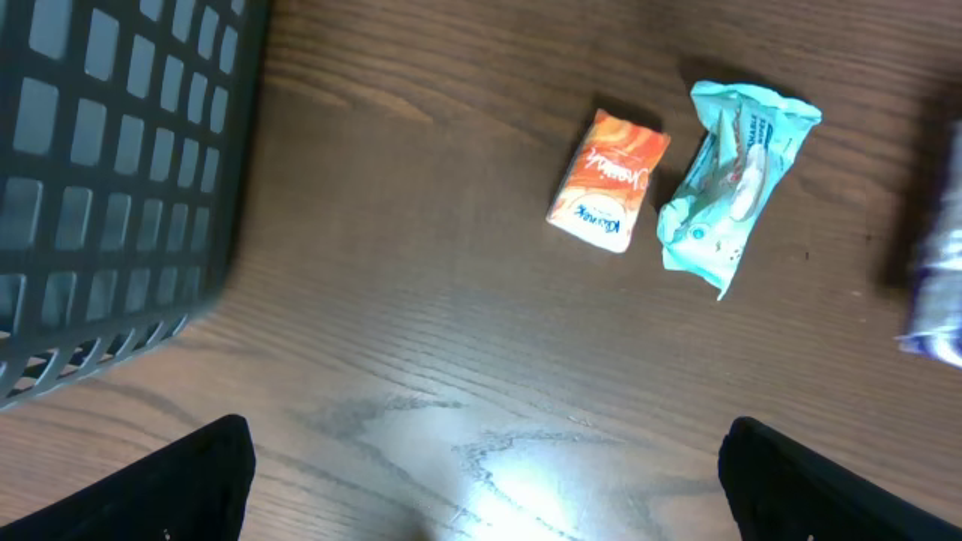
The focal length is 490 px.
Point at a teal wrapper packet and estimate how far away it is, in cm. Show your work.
Pixel: (759, 122)
Edges: (666, 267), (764, 89)
Apparent span = √((764 − 666)² + (267 − 89)²) = 203 px
Real span ≈ 11.6 cm
Depth = focal length × real span / apparent span = 490 × 11.6 / 203 = 28.0 cm
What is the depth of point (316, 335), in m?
0.340
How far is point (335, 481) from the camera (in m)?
0.340
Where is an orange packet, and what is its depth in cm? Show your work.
Pixel: (595, 208)
Edges: (584, 239), (630, 122)
Apparent span = √((630 − 584)² + (239 − 122)²) = 126 px
Real span ≈ 7.3 cm
Depth = focal length × real span / apparent span = 490 × 7.3 / 126 = 28.4 cm
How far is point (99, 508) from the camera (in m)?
0.060
